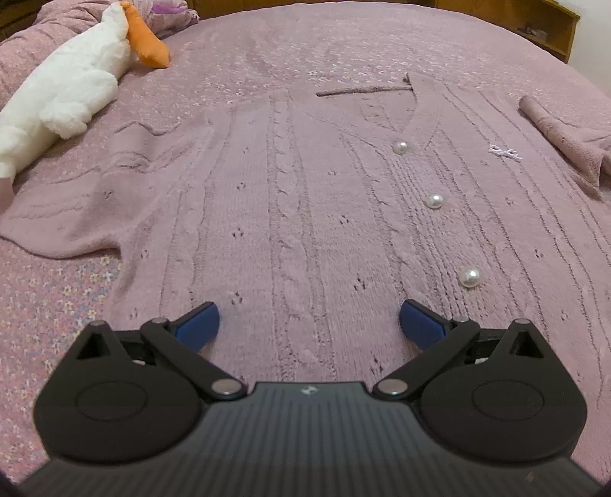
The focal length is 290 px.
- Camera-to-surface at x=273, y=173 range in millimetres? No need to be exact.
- 226 millimeters or so.
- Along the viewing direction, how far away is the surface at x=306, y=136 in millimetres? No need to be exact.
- The camera is 258 millimeters from the surface at x=306, y=136.
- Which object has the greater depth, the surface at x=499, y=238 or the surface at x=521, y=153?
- The surface at x=521, y=153 sits farther back.
